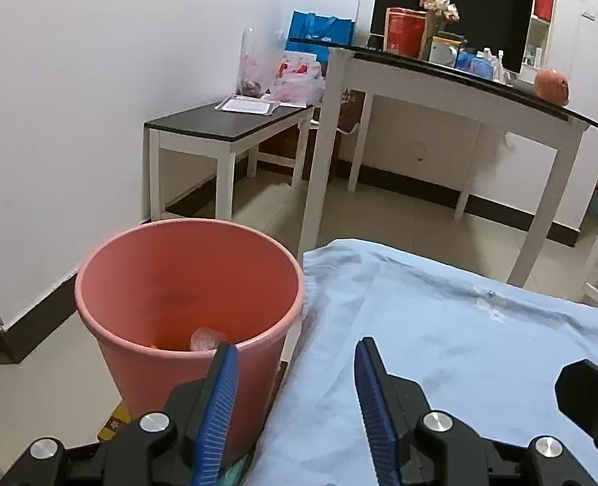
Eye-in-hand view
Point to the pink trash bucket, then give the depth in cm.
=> (x=190, y=315), 49.0 cm
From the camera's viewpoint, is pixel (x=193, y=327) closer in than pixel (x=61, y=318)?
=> yes
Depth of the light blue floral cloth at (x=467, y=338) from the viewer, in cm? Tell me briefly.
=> I'd say 37.9 cm.
